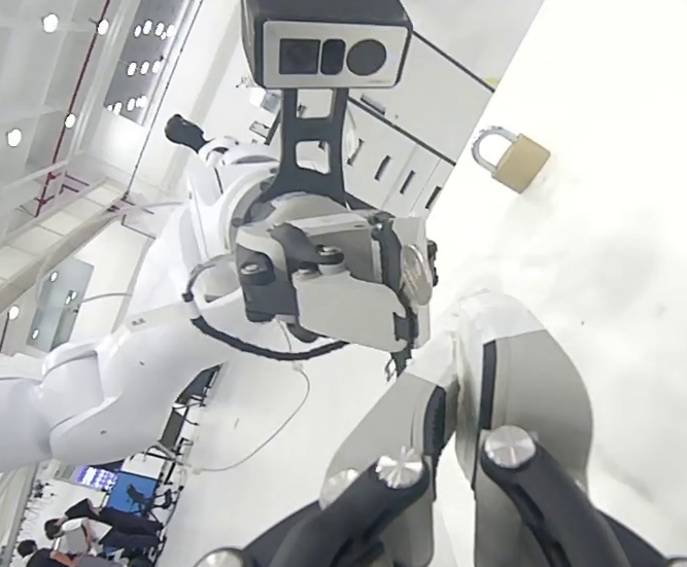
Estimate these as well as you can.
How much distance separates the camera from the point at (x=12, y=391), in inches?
21.9 in, roughly.

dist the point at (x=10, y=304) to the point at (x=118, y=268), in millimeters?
I'd say 1424 mm.

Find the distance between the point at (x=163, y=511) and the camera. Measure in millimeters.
Close to 5517 mm.

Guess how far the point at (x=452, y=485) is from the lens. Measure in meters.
0.370 m.

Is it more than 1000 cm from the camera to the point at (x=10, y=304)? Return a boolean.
false

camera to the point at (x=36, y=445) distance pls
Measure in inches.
It's about 21.6 in away.

